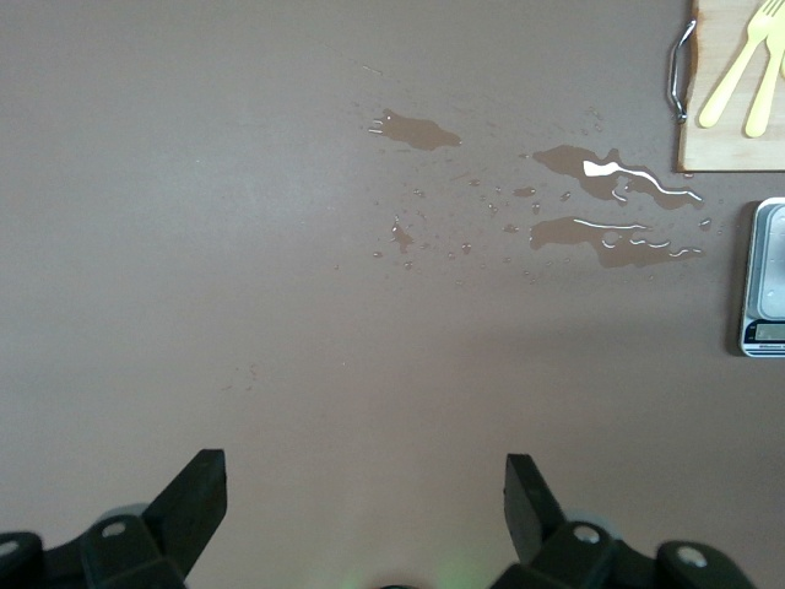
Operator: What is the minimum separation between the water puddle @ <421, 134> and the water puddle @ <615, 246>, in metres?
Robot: 0.143
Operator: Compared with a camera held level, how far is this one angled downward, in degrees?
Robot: 81
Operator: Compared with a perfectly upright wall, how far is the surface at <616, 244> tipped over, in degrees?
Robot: 90
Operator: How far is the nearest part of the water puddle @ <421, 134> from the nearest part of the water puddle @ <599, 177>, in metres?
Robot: 0.094
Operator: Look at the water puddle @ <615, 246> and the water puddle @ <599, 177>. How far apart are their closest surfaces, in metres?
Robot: 0.023
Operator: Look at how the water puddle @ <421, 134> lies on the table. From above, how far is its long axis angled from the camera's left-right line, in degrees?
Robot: 15
